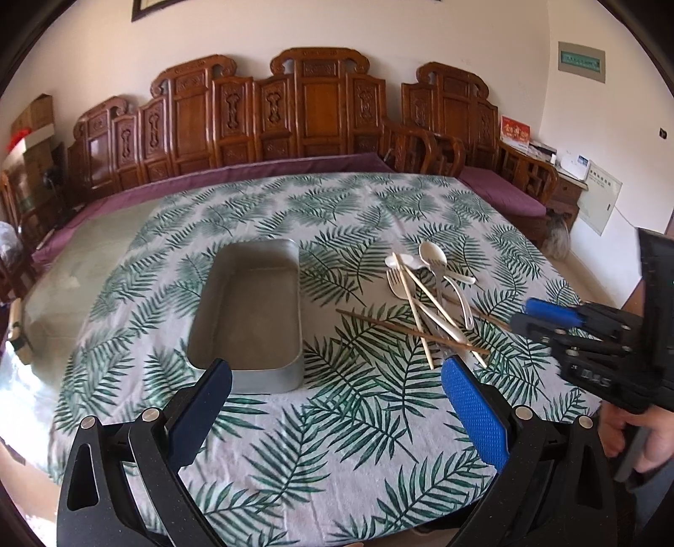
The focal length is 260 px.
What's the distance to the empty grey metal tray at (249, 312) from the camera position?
About 33.1 centimetres.
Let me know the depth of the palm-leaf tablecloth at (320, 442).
21.5 centimetres, roughly.
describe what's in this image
A gripper faces a table with a leaf-print cloth holding an empty grey tray and a pile of spoons, forks and chopsticks, with carved wooden seating behind and another gripper held at the right.
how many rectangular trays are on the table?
There is one rectangular tray on the table.
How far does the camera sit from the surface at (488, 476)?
Somewhere near 17.5 centimetres.
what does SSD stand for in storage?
Solid-state drive
